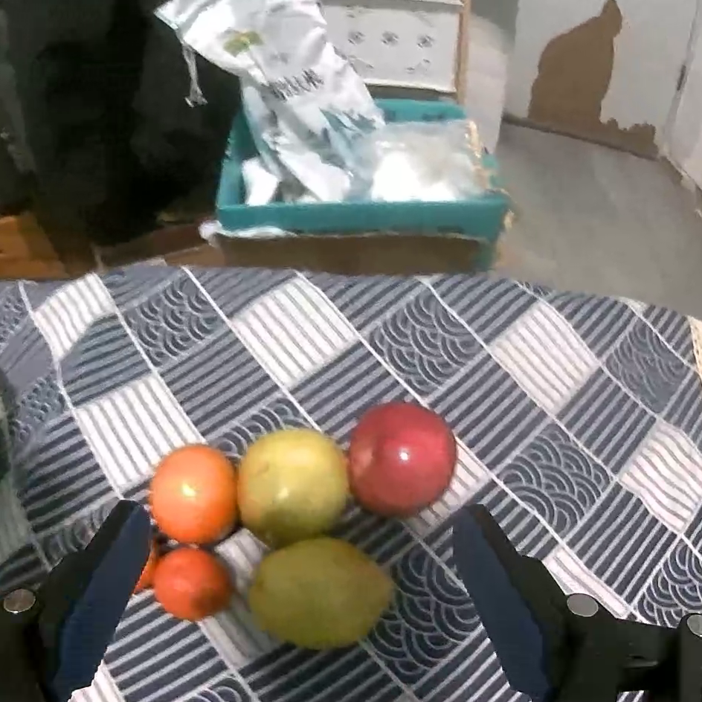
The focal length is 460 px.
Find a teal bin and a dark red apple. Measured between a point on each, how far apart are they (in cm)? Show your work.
Teal bin: pixel (478, 219), depth ≈ 49.0 cm
Dark red apple: pixel (400, 448), depth ≈ 25.5 cm
Offset in the image plane ≈ 28.1 cm
Depth offset = 49.0 - 25.5 = 23.5 cm
Total distance = √(offset in the image plane² + depth offset²) = √(28.1² + 23.5²) = 36.6 cm
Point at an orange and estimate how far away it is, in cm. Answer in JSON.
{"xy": [193, 488], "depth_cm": 25.2}
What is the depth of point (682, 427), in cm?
28.0
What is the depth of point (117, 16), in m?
0.41
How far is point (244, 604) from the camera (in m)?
0.27
